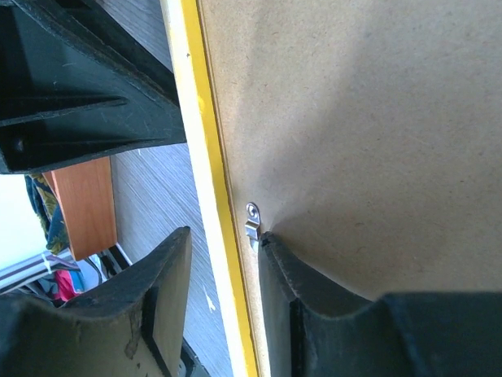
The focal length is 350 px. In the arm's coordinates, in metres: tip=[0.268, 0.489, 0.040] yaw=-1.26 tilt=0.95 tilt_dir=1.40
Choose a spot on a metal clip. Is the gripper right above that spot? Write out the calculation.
Metal clip: pixel (252, 218)
Spot straight below the gripper: (248, 225)
Offset right in the image ≈ 0.002 m
Offset up in the image ≈ 0.004 m
Image right, in the arm's axes = (cos(yaw), sin(yaw)) = (cos(-1.26), sin(-1.26)) = (0.306, -0.952)
Image up, in the arm's axes = (-sin(yaw), cos(yaw)) = (0.952, 0.306)
Move = offset right * image right + offset up * image up = 0.002 * (0.306, -0.952) + 0.004 * (0.952, 0.306) = (0.004, -0.001) m
Goal = tip + move = (0.268, 0.489) + (0.004, -0.001) = (0.272, 0.488) m
Length of the move = sqrt(0.004^2 + (-0.001)^2) = 0.004 m
Lined up (within 0.02 m)? 0.004 < 0.02, so yes
